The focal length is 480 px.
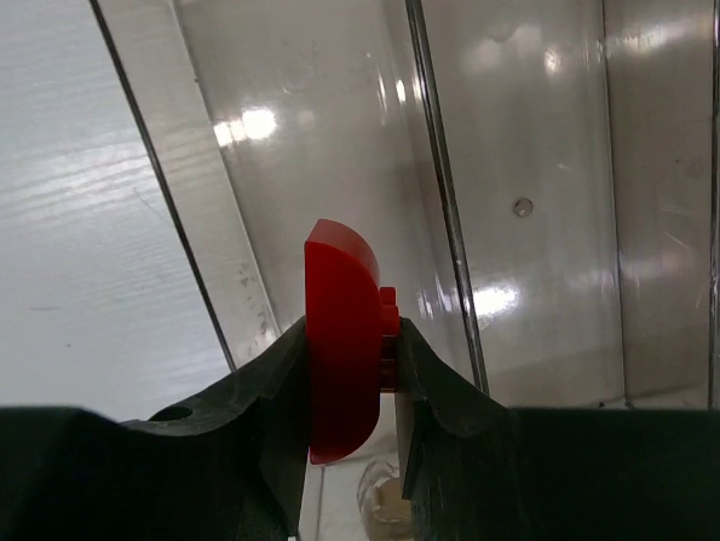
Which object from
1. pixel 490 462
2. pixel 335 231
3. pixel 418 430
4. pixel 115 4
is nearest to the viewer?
pixel 490 462

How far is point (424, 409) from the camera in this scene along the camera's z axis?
0.08 meters

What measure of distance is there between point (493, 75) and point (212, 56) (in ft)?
0.35

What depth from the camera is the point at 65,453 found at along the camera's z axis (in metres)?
0.03

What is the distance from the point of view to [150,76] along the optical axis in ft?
0.59

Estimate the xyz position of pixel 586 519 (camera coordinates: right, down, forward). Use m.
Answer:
(0.014, 0.016, 0.029)

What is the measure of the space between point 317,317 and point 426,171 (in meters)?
0.10

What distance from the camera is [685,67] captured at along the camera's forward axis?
181mm

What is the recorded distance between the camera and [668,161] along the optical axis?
0.19m

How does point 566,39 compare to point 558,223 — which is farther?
point 558,223

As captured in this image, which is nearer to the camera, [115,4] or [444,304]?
[115,4]

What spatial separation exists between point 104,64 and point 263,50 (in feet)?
0.20

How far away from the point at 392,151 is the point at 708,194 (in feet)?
0.45

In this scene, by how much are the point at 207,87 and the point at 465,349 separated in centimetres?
15.7

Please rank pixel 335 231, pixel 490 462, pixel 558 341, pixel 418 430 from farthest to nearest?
pixel 558 341
pixel 335 231
pixel 418 430
pixel 490 462

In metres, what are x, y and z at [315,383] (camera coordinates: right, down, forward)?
(-0.012, 0.030, 0.127)

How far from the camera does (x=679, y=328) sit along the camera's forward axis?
220 mm

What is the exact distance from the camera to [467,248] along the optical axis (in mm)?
205

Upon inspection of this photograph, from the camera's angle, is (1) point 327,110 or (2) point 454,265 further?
(2) point 454,265

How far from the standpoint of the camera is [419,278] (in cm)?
20.9

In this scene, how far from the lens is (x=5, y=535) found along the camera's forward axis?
0.03 m

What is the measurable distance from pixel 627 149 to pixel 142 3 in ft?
0.64

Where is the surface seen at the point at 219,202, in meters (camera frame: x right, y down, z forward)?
(-0.058, -0.028, 0.196)
